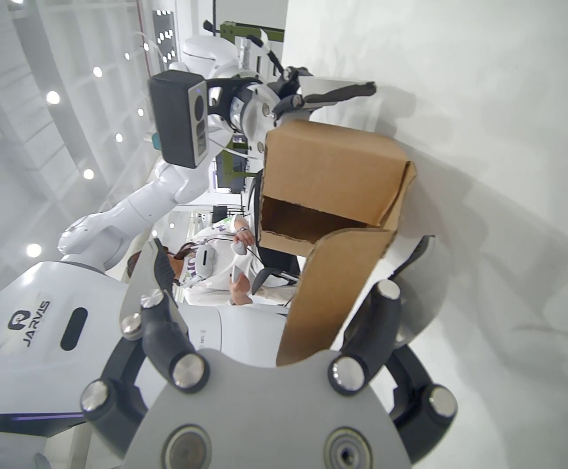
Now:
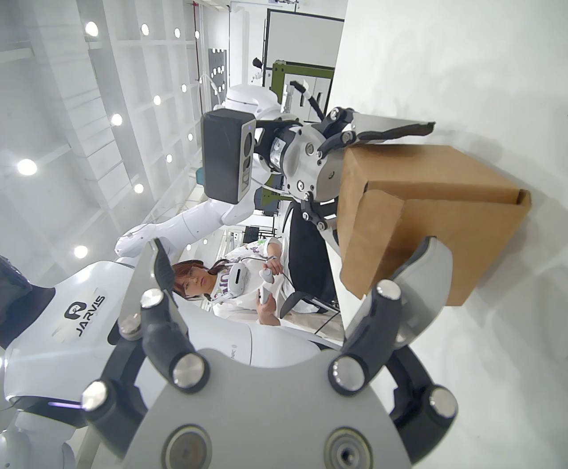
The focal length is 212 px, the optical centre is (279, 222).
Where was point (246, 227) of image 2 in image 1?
[214, 207]
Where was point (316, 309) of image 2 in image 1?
[286, 282]
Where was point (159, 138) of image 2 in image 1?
[105, 116]
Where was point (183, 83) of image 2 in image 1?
[126, 51]
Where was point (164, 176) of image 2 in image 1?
[116, 158]
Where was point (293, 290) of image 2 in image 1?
[262, 267]
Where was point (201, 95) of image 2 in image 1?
[148, 64]
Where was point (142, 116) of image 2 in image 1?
[81, 91]
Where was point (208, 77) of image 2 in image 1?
[155, 44]
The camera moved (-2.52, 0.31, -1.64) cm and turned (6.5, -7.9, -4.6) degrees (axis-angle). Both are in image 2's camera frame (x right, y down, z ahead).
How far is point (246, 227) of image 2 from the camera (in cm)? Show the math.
Match in image 1: (214, 207)
Lens distortion: small
Without the rotation = (214, 207) rotated by (-6.5, 7.9, 4.6) degrees = (245, 227)
Disparity in x = 245 - 246 = -1 px, too small to triangulate
Depth: about 563.6 cm
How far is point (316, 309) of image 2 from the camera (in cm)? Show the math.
Match in image 1: (286, 282)
Lens distortion: small
Without the rotation = (286, 282) rotated by (-6.5, 7.9, 4.6) degrees = (310, 312)
Disparity in x = 310 - 316 = -6 px, too small to triangulate
Depth: about 92.9 cm
